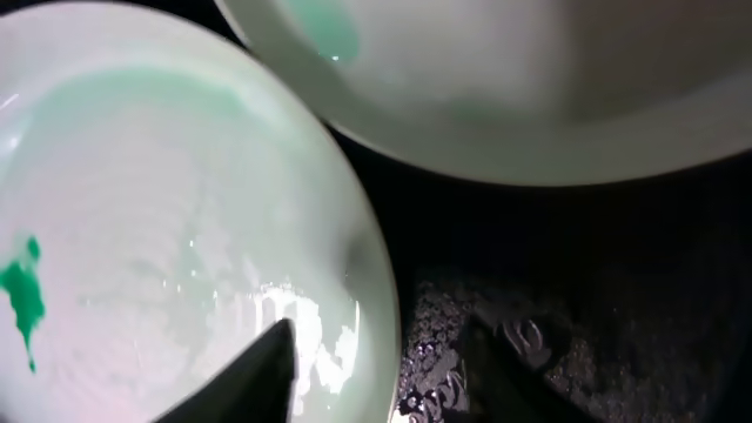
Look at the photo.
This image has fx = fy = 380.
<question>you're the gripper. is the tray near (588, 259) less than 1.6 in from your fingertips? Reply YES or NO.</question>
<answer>NO</answer>
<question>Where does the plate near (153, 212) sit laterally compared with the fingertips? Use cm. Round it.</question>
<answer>7 cm to the left</answer>
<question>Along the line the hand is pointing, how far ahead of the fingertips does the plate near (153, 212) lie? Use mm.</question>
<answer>about 40 mm</answer>
